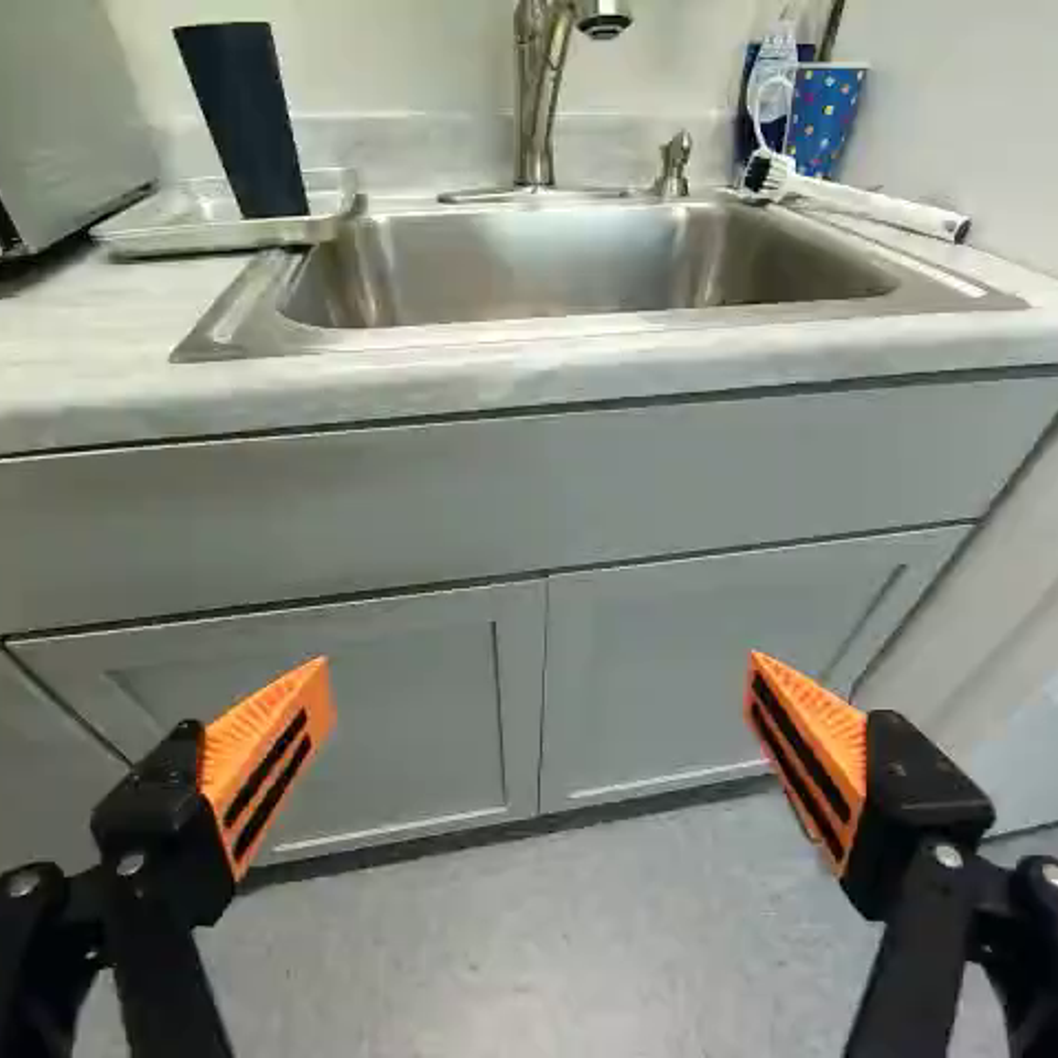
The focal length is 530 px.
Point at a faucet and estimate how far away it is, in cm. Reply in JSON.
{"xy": [541, 100], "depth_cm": 62.4}
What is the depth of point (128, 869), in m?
0.10
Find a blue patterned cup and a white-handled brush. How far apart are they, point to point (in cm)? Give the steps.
Blue patterned cup: at (823, 115), depth ~ 65.3 cm
White-handled brush: at (878, 210), depth ~ 61.3 cm
Difference in the image plane ~ 15.3 cm
Depth difference = 65.3 - 61.3 = 4.0 cm
Straight-line distance = sqrt(difference in the image plane**2 + depth difference**2) = sqrt(15.3**2 + 4.0**2) = 15.8 cm
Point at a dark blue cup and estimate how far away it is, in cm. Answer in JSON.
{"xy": [243, 122], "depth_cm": 50.6}
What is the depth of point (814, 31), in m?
0.68
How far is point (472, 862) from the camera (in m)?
0.89
